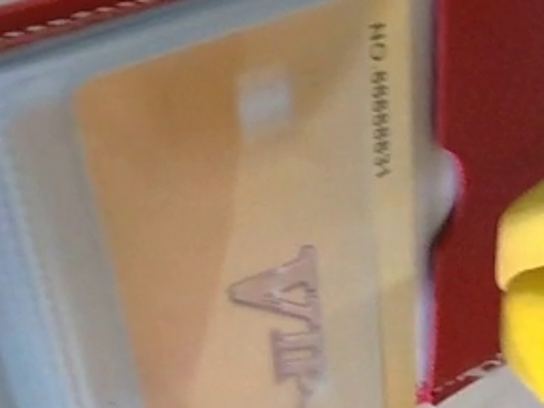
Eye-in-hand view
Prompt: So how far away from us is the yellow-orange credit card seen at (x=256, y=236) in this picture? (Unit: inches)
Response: around 4.1 in

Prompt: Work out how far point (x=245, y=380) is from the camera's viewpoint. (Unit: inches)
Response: around 4.5 in

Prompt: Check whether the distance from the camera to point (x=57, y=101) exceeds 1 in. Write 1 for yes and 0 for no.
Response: 1

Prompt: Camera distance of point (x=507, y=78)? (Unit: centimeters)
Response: around 14.0 cm

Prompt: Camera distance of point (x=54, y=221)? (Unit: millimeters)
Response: around 84 mm

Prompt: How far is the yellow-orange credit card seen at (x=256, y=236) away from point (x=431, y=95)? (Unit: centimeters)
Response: around 4.6 cm

